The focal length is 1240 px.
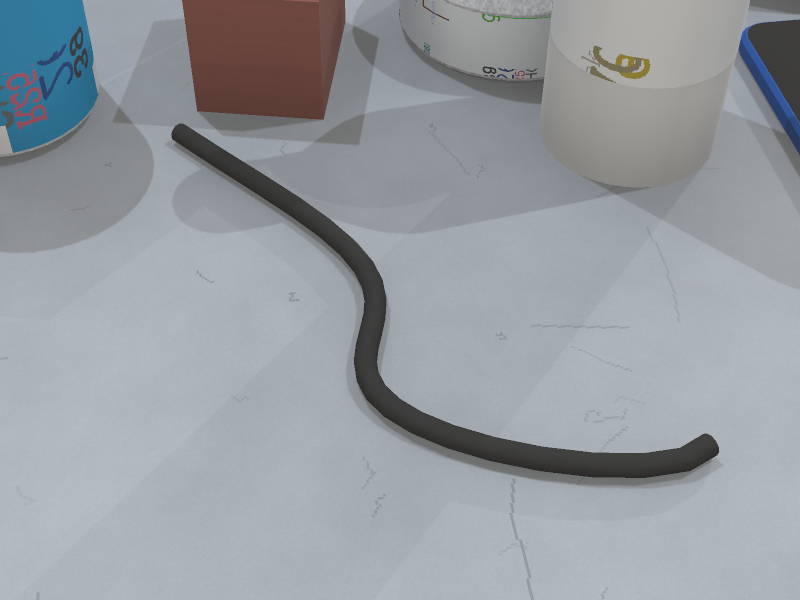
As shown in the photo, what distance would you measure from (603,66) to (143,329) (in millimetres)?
159

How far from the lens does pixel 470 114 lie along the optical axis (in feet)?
1.419

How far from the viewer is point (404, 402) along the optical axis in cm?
33.5

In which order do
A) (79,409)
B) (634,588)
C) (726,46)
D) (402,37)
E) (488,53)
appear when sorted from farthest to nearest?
(402,37) > (488,53) > (726,46) > (79,409) > (634,588)

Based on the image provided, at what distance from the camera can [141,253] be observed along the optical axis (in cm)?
38.3

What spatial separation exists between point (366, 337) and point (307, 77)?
111 millimetres

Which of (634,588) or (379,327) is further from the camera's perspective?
(379,327)

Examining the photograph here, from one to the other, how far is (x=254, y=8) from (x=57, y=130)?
0.078 meters

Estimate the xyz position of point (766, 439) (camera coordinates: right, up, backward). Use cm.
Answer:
(9.9, -3.8, -33.5)

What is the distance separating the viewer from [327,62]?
428mm

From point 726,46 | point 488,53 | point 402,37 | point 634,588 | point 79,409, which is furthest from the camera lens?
point 402,37

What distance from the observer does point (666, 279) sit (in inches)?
14.84

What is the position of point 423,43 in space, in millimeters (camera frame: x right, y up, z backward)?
(9, 93, -448)

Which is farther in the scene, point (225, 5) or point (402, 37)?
point (402, 37)

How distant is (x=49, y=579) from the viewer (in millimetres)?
303

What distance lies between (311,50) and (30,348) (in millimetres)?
135

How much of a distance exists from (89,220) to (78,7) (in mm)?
71

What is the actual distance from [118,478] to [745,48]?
27.4cm

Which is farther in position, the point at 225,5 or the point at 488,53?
the point at 488,53

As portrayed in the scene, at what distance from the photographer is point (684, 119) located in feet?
1.275

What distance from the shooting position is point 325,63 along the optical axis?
42.3 centimetres

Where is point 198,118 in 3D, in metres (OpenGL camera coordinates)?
(-0.070, 0.063, -0.429)

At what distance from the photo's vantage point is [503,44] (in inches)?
16.89
